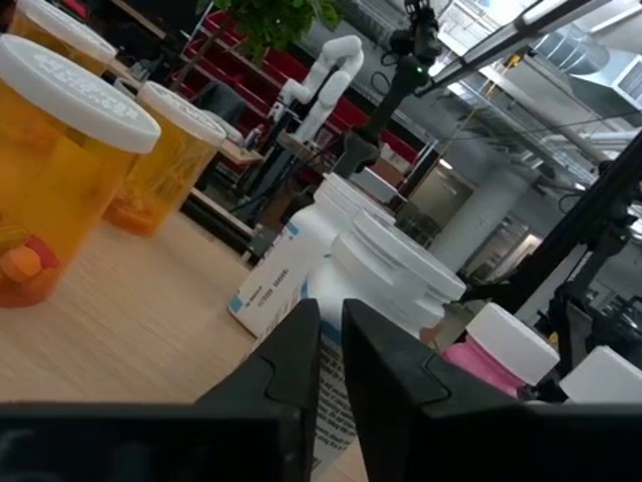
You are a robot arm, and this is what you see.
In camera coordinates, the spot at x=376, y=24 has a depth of 436.7 cm.
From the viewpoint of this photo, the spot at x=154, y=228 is 22.4 cm away.
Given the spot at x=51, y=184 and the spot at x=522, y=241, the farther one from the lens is the spot at x=522, y=241.
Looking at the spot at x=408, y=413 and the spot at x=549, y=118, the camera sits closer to the spot at x=408, y=413.
